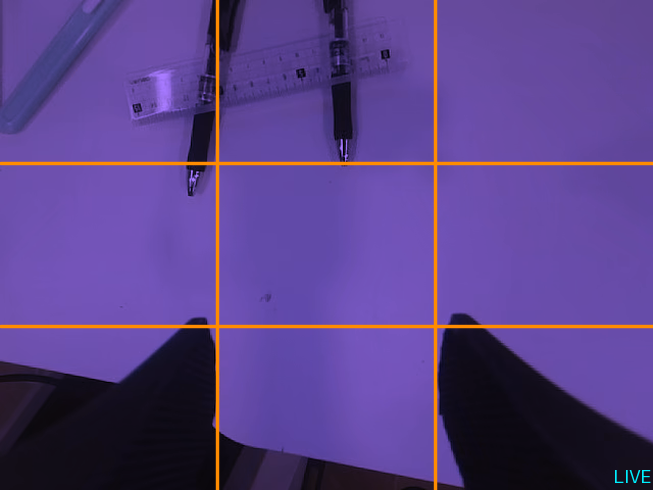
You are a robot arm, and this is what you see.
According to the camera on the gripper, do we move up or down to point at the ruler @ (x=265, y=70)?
up
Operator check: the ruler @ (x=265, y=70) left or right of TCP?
left
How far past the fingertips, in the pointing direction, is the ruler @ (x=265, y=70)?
about 0.209m
